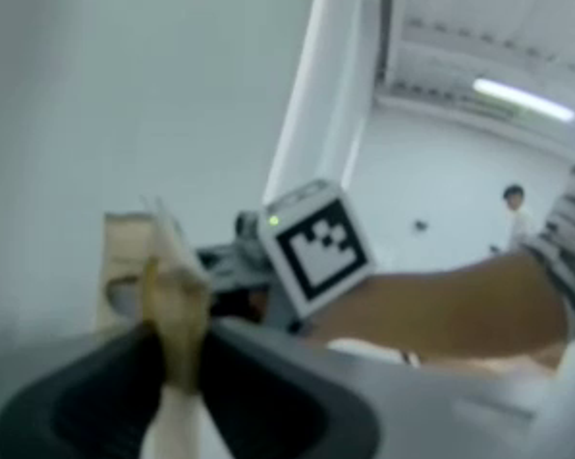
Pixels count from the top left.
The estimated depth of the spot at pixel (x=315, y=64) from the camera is 111 cm.
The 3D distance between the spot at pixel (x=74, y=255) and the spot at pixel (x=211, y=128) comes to 40 cm.
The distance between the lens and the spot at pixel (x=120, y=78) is 31 cm.
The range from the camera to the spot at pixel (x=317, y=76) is 111 cm.
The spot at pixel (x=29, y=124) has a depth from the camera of 21 cm.
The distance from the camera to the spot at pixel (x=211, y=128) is 60 cm.
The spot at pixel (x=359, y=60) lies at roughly 198 cm from the camera.
